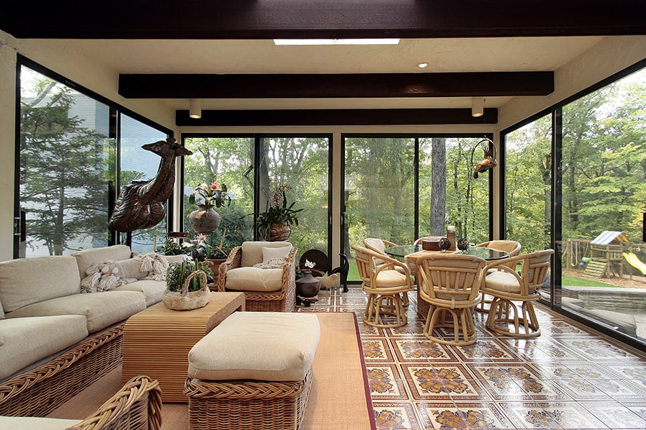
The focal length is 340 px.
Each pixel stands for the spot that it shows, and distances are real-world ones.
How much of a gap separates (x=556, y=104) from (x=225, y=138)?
486cm

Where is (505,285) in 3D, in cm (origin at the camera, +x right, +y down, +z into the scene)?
(182, 71, 337)

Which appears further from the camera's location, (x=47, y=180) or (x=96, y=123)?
(x=96, y=123)

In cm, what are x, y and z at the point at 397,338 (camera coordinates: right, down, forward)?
(73, 121, 332)

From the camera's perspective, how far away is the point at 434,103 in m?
5.21

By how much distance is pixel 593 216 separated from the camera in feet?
11.5

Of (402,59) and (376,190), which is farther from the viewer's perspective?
(376,190)

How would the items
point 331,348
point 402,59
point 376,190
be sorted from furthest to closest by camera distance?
point 376,190 > point 402,59 > point 331,348

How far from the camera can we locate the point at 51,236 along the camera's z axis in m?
3.25

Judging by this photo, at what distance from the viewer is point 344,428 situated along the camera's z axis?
1906 millimetres

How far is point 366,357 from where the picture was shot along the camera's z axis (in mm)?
2882

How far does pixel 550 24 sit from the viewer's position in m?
2.54

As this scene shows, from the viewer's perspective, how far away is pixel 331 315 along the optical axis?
161 inches

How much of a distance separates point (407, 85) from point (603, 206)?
2442 mm

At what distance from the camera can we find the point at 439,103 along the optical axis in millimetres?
5209

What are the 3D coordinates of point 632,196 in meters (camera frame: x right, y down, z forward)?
(2.82, -0.17, 3.05)

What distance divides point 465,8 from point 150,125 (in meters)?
4.42

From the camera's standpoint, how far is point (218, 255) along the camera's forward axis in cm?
499

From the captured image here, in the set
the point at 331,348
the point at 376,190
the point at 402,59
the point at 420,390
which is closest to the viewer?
the point at 420,390

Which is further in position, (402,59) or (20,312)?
(402,59)

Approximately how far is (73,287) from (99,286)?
0.69 feet

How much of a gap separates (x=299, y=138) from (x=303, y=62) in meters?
2.15

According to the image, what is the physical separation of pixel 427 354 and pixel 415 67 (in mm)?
3067
